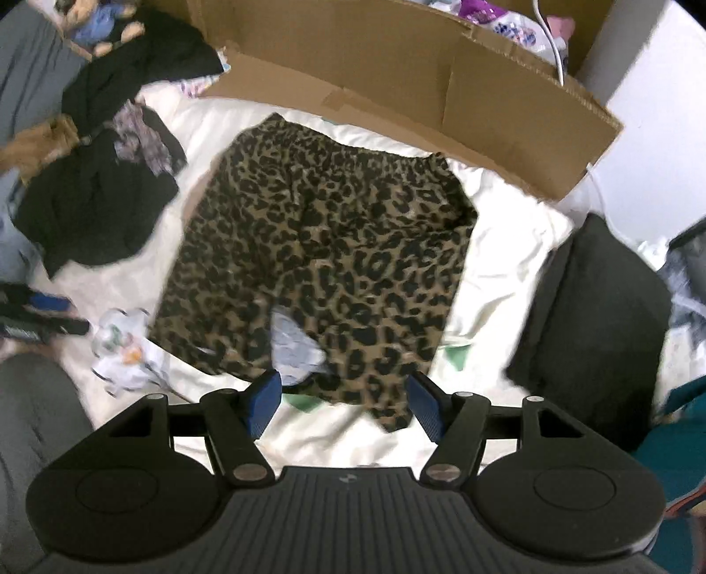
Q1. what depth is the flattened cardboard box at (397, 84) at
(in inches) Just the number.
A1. 18.5

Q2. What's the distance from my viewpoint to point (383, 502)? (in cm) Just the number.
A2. 4.8

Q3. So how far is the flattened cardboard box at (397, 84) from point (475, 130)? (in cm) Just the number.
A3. 15.6

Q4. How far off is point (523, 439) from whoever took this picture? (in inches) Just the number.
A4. 2.5

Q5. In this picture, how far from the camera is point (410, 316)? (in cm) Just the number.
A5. 36.2

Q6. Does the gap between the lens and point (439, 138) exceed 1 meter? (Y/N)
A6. N

